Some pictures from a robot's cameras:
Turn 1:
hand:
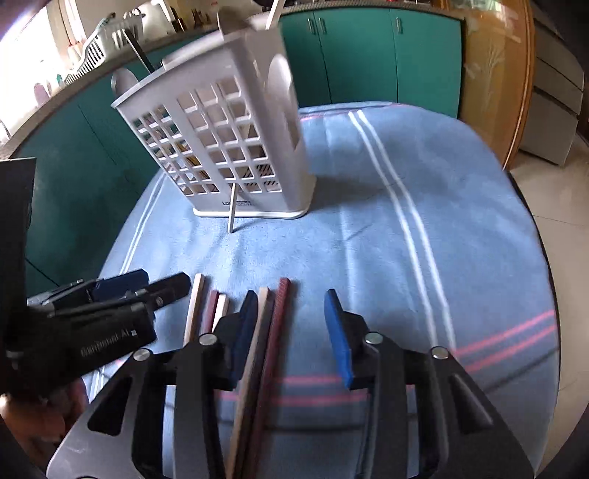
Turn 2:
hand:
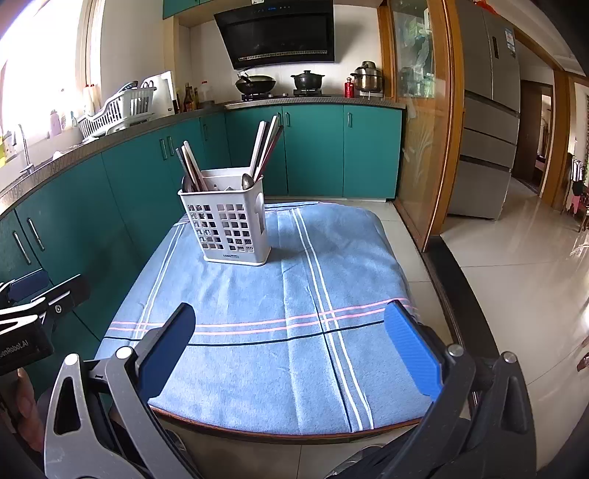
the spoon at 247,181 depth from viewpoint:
0.34 metres
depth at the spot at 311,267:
0.42 metres
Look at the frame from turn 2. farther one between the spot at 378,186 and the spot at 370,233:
the spot at 378,186
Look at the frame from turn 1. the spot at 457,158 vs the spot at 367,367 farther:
the spot at 457,158
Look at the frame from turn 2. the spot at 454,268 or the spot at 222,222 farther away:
the spot at 454,268
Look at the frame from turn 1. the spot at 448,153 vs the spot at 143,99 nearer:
the spot at 143,99
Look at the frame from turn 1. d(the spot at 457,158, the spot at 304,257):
0.21 metres
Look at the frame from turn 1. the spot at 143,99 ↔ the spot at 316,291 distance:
0.20 metres
